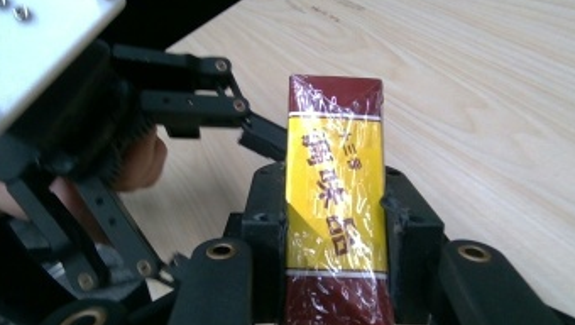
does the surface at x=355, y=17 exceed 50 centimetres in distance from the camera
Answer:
No.
